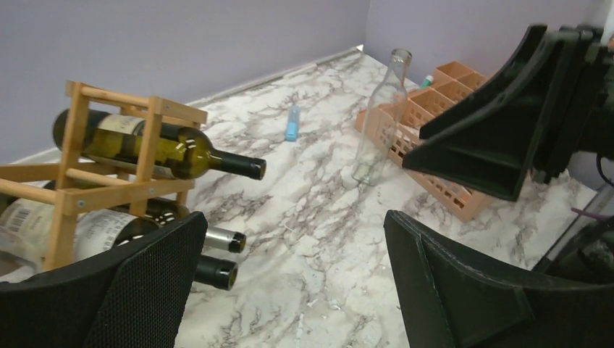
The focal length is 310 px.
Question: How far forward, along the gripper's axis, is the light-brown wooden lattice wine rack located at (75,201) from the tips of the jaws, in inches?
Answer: 3.3 in or so.

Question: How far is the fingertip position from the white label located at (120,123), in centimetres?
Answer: It's 37.9 cm.

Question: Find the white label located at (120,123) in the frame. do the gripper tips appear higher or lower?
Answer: In the frame, the gripper tips appear lower than the white label located at (120,123).

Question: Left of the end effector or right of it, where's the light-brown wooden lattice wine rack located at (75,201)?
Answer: Left, that's it.

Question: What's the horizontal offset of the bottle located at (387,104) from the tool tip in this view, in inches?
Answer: Approximately 5.2 in right.

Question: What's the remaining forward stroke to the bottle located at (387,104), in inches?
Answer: 12.9 in forward.

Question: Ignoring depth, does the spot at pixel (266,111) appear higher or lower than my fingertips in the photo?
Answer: The spot at pixel (266,111) is higher in the photo.

